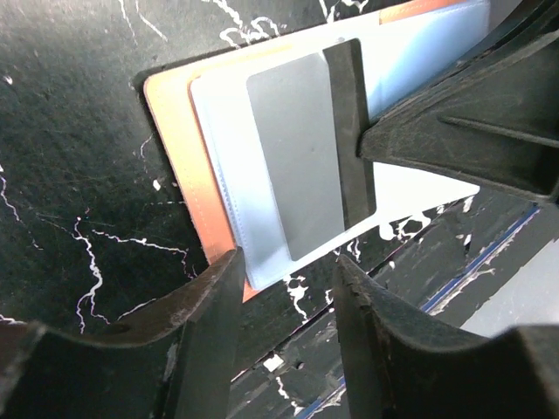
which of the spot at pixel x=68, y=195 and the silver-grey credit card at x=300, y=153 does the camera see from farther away the silver-grey credit card at x=300, y=153
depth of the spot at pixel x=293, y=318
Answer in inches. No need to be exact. 8 in
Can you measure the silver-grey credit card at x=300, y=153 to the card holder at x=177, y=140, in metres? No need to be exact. 0.05 m
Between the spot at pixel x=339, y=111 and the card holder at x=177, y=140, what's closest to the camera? the card holder at x=177, y=140
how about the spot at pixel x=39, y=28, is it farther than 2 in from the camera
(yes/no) yes
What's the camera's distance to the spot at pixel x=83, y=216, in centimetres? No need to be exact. 13 cm
